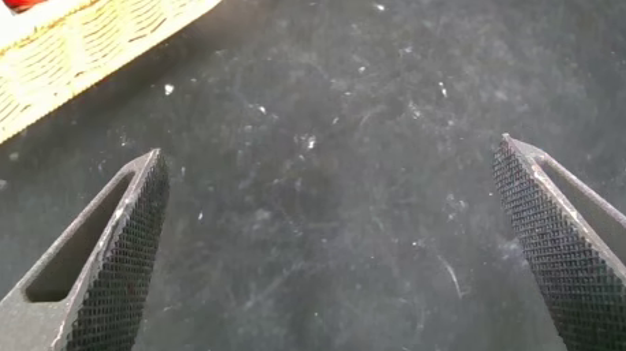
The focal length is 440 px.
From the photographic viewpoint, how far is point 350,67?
0.963ft

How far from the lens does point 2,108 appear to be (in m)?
0.21

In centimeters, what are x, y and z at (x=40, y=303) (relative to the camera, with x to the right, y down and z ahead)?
(-4.7, 2.2, 7.3)

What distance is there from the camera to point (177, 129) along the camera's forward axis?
0.831 ft

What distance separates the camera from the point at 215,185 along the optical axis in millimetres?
246

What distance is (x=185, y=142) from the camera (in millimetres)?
251

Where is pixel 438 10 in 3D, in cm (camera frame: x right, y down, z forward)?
(9.3, -12.3, 33.0)

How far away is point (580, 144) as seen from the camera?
0.31 meters

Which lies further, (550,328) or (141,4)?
(550,328)

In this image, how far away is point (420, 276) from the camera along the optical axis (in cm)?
25.1

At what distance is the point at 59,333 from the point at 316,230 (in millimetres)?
185

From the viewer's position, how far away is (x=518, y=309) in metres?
0.26

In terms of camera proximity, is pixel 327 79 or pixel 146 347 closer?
pixel 146 347

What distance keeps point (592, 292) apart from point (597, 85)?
313 mm

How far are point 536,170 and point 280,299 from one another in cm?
15.9

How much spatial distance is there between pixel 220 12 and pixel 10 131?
144 mm

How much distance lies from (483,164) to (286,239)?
0.455 feet

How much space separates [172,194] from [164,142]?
0.03 meters

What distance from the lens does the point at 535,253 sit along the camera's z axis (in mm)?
104

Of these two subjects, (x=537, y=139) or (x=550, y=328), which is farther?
(x=537, y=139)

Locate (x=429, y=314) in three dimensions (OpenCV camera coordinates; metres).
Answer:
(0.064, 0.076, 0.245)

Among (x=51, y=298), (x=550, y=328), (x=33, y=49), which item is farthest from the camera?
(x=550, y=328)

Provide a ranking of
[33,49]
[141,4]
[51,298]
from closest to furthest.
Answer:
[51,298]
[33,49]
[141,4]
